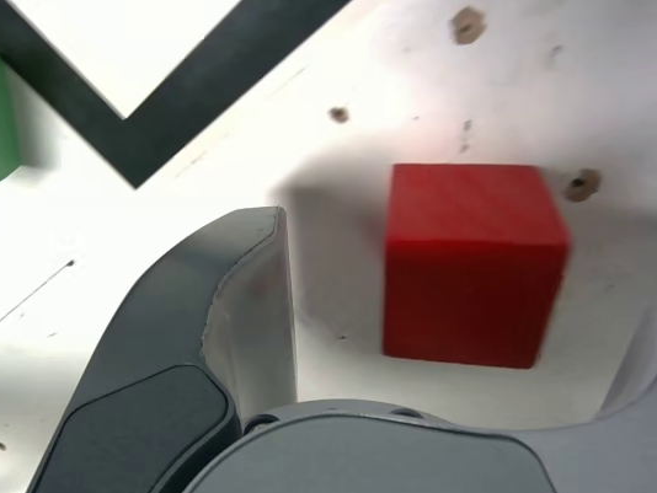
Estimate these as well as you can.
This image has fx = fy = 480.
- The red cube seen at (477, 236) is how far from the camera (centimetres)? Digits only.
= 10.6
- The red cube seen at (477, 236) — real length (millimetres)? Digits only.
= 55
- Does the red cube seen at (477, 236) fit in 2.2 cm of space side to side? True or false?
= false
